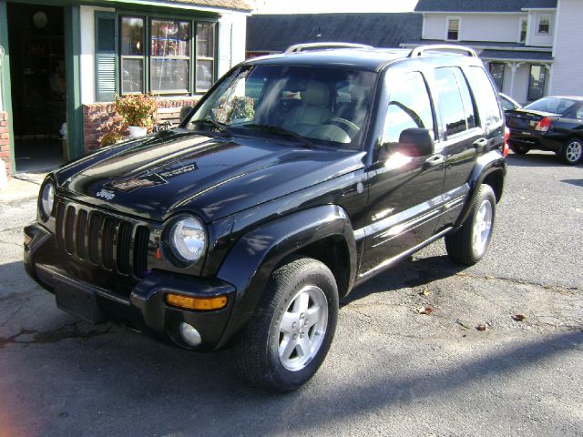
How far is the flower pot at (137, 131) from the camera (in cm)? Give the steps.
Edge pixels: (128, 130), (147, 130)
Physical size ≈ 30.1 cm
Apparent size = 147 - 128 = 19 px
Focal length ≈ 640 px
Distance = focal length * physical size / apparent size = 640 * 30.1 / 19 = 1013.9 cm
